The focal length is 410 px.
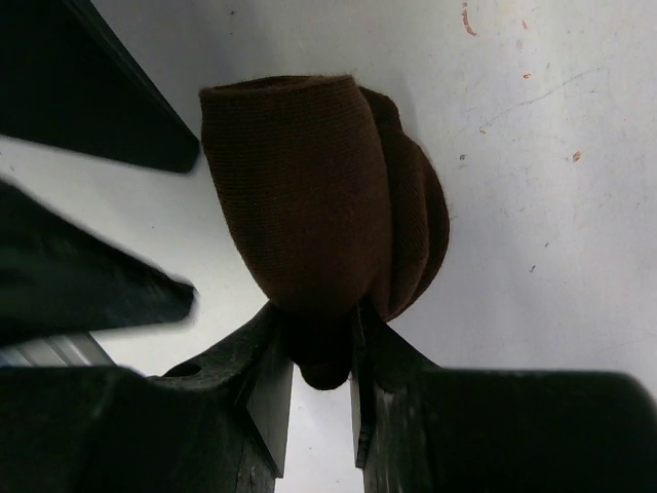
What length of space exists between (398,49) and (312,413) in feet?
0.565

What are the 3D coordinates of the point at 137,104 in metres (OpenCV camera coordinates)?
(-0.048, -0.034, 0.096)

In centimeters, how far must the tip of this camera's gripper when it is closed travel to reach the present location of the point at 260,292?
3.4

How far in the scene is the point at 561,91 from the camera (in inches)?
4.23

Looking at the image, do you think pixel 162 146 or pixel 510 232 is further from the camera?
pixel 510 232

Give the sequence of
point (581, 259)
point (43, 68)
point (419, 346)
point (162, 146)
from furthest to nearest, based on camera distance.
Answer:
point (419, 346) > point (581, 259) > point (162, 146) > point (43, 68)

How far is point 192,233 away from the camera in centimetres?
16.2

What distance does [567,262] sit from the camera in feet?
0.433

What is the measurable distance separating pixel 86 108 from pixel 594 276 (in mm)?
156

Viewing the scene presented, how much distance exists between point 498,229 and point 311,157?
0.235 feet

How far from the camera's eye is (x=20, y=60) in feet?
0.269

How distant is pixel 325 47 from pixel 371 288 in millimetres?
72

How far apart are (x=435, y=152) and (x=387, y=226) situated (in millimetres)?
29

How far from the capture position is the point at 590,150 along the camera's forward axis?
0.113m

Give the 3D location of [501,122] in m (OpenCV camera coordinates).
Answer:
(0.047, -0.035, 0.115)

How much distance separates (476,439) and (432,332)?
5.29 inches

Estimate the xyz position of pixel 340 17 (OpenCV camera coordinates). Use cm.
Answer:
(0.1, -6.2, 11.0)

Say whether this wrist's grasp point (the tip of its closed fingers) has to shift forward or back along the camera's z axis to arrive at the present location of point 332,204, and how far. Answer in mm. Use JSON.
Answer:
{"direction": "back", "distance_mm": 49}

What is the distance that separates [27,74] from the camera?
0.278 ft

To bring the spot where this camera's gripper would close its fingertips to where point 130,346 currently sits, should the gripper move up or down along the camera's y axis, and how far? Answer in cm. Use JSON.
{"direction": "down", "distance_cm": 3.6}

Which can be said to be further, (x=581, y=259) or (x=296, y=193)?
(x=581, y=259)

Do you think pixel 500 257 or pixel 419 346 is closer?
pixel 500 257

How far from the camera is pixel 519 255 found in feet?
0.441

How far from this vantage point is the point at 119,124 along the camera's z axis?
0.100m

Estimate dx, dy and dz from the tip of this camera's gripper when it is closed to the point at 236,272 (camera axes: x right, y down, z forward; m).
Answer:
(-0.036, -0.007, 0.018)

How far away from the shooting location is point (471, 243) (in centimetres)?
13.6

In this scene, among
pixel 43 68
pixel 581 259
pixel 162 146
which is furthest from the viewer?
pixel 581 259
